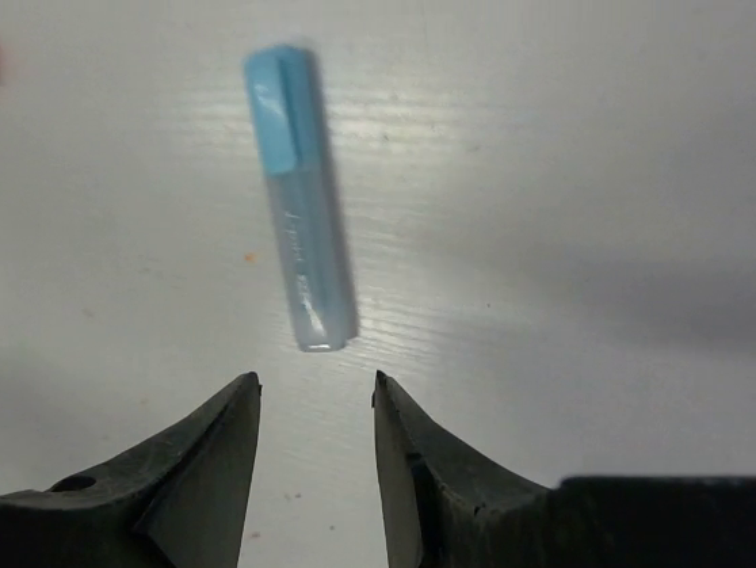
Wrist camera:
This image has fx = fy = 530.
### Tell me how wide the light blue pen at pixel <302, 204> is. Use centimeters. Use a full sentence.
The real width of the light blue pen at pixel <302, 204> is roughly 2.6 cm.

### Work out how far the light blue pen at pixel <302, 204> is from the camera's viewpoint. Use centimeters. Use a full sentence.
Looking through the camera, the light blue pen at pixel <302, 204> is about 20.3 cm away.

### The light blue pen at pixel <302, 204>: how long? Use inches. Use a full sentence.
The estimated length of the light blue pen at pixel <302, 204> is 4.6 in.

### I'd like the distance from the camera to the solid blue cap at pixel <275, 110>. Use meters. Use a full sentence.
The estimated depth of the solid blue cap at pixel <275, 110> from the camera is 0.193 m.

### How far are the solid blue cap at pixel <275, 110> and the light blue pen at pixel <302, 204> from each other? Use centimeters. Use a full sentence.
The Euclidean distance from the solid blue cap at pixel <275, 110> to the light blue pen at pixel <302, 204> measures 3.5 cm.

